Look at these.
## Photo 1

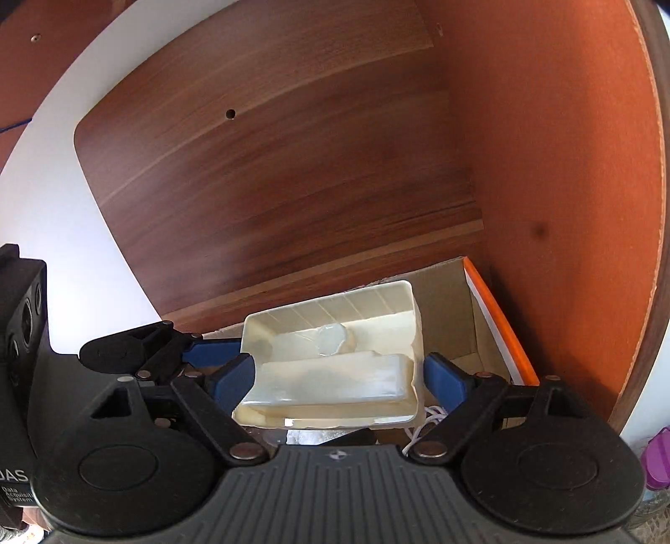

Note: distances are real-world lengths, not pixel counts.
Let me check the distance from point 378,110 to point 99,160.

280 millimetres.

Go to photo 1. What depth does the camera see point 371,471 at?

51 millimetres.

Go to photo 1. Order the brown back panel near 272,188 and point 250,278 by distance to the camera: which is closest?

The brown back panel near 272,188.

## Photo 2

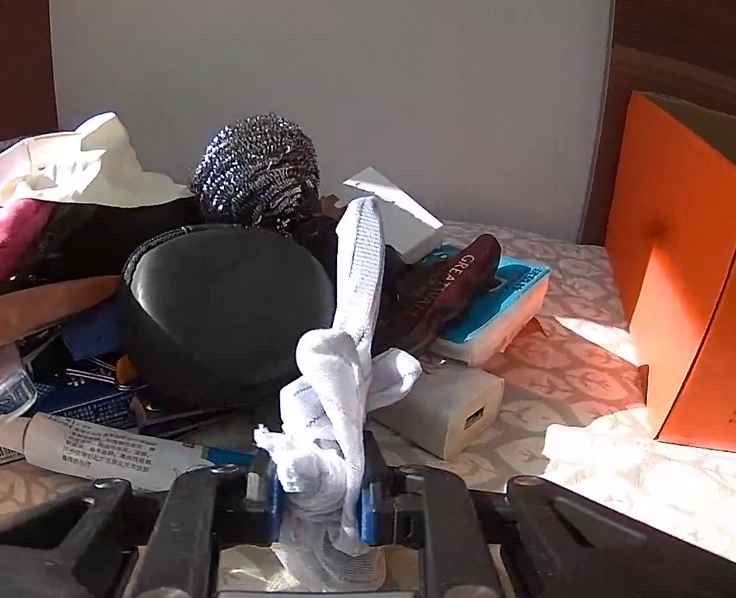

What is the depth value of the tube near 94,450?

147 millimetres.

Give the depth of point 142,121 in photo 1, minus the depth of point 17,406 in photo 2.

74 millimetres.

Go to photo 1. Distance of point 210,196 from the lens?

255 millimetres.

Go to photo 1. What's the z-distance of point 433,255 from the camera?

269 millimetres.

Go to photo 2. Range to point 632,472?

174 millimetres.

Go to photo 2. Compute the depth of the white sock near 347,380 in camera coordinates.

110 millimetres.

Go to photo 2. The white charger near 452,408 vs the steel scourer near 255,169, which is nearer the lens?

The white charger.

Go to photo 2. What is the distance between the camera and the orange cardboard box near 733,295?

154 millimetres.

